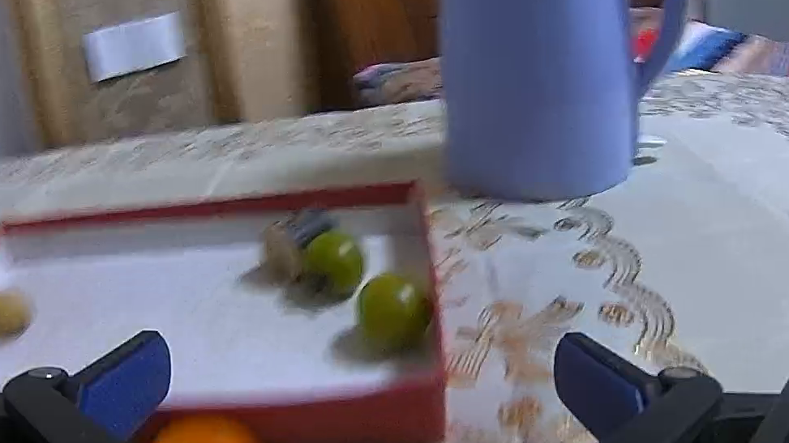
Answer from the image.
The breadth of the green tomato at pixel [394, 311] is about 3.4cm.
From the viewpoint of this photo, the green tomato at pixel [394, 311] is 25.7cm away.
Between the red-rimmed white tray and the blue kettle, the more distant from the lens is the blue kettle.
